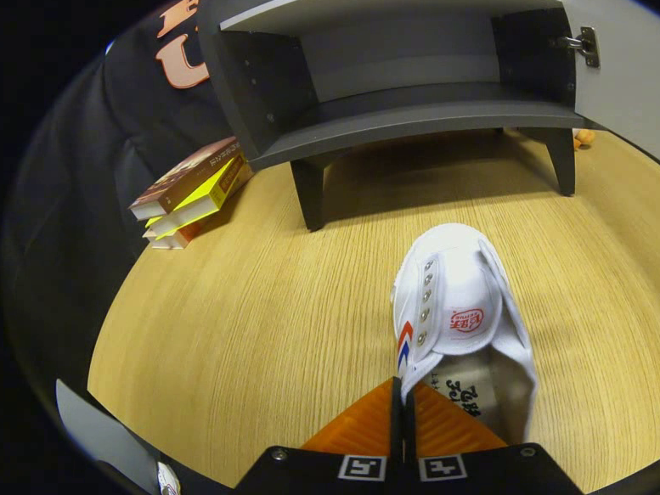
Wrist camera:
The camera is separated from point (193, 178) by 437 mm.
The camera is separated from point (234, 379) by 220 mm.
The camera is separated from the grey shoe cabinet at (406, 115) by 235 mm.
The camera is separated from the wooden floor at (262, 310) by 272 mm.
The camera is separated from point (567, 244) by 198 mm.
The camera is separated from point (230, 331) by 265 mm.
